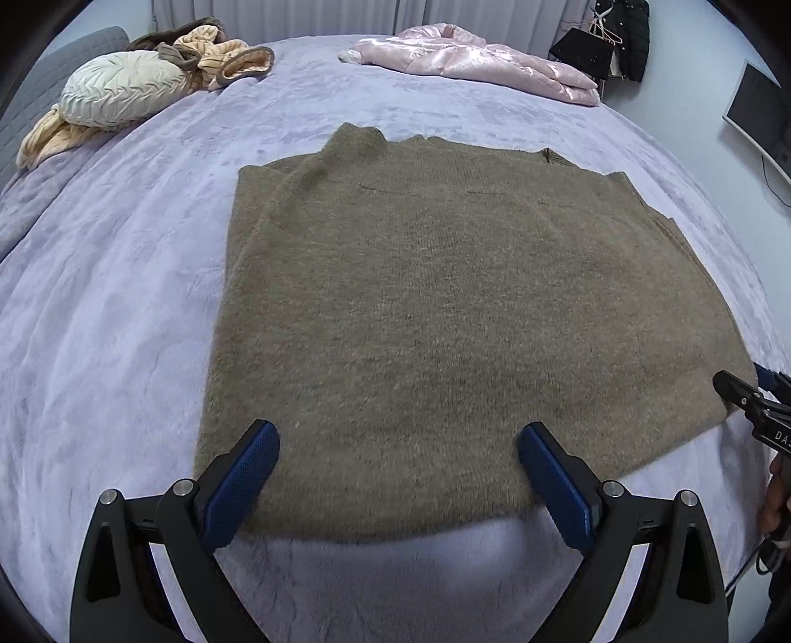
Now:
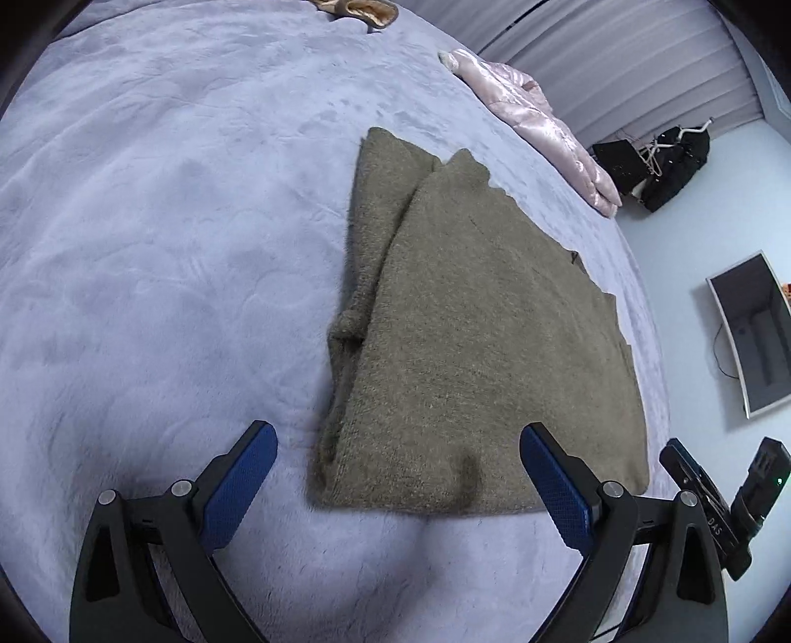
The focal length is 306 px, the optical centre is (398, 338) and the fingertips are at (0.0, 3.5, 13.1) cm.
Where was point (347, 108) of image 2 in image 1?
[227, 167]
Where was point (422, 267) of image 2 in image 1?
[275, 278]
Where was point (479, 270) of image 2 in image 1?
[376, 235]
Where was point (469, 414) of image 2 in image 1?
[359, 413]
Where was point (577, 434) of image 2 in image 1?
[593, 373]
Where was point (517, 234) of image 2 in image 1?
[444, 168]
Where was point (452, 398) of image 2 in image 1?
[325, 405]
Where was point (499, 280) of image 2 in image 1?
[407, 231]
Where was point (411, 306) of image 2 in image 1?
[258, 327]
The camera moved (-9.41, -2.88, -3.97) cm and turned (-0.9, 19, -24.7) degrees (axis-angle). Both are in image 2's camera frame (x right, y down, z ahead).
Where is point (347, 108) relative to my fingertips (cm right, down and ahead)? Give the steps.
In image 1: (227, 167)
Lens distortion: too large to triangulate
Depth by eye ≈ 20.0 cm
Right of the camera ≈ -4.2 cm
Down from the camera ≈ -19.3 cm
Offset = (right, down, depth) - fingertips = (-4.2, -19.3, 20.0) - (0.0, 3.5, 13.1) = (-4.2, -22.8, 6.9) cm
Would the fingertips close on that exact spot? no
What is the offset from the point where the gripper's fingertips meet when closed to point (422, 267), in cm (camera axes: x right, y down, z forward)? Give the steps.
In image 1: (275, 278)
Lens distortion: small
With the camera's turn undone = (275, 278) rotated by (0.9, -19, 24.7) degrees = (186, 180)
Parallax in x = 186 - 422 = -236 px
Pixels from centre = 186 - 398 = -212 px
Depth = (focal length · move right - pixels from centre · move ahead) / parallax = (306 · (-9.41) - (-212) · (-3.97)) / (-236) = (-2879.46 - 841.64) / (-236) = -3721.1 / (-236) = 15.8 cm
Right of the camera = (x - centre x) · depth / focal length = (422 - 398) · 15.8 / 306 = 1.2 cm
Down from the camera = (y - centre y) · depth / focal length = (267 - 338) · 15.8 / 306 = -3.7 cm
Offset = (right, down, depth) - fingertips = (1.2, -3.7, 15.8) - (0.0, 3.5, 13.1) = (1.2, -7.2, 2.7) cm
Would the fingertips close on that exact spot? no
